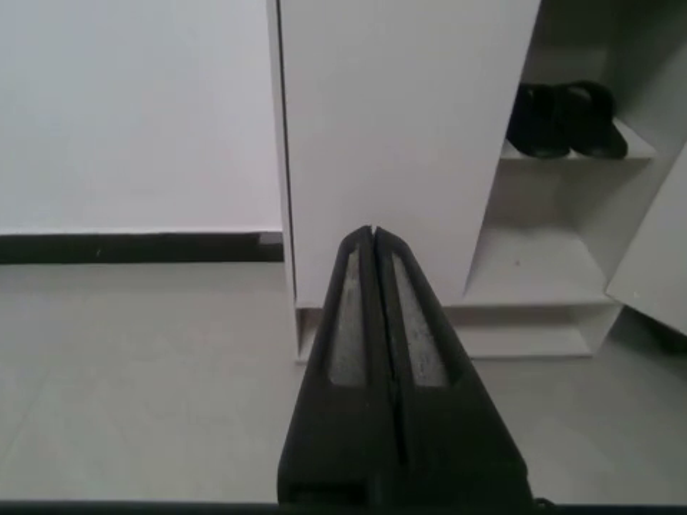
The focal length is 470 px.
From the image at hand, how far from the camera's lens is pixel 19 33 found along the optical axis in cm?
69.7

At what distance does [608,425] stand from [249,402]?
0.577m

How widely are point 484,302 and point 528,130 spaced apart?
0.849ft

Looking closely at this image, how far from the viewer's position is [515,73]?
500mm

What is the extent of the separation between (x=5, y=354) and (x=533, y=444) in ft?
2.941

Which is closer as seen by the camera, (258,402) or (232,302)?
(258,402)

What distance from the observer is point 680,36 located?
0.610m

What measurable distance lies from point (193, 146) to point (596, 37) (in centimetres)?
68.0

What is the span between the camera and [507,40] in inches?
18.83

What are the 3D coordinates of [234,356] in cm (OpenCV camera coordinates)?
(-19.2, 17.4, 81.7)

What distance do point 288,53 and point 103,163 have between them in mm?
532

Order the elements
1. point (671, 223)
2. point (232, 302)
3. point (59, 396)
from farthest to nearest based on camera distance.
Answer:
1. point (232, 302)
2. point (59, 396)
3. point (671, 223)

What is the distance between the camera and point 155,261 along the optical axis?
0.969 metres

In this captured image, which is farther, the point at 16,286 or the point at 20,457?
the point at 16,286

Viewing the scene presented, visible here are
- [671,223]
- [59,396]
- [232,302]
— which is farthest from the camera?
[232,302]

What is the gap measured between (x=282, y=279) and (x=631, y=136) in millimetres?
637

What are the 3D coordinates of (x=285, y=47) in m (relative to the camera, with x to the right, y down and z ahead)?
(-0.057, -0.203, 0.458)

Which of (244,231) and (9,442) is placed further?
(244,231)

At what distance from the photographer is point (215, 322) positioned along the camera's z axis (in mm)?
870

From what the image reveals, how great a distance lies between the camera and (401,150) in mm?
545

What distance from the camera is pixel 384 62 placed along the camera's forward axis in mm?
479

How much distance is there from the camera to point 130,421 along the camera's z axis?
28.36 inches

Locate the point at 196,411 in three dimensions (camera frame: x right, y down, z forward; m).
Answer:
(-0.233, 0.245, 0.739)
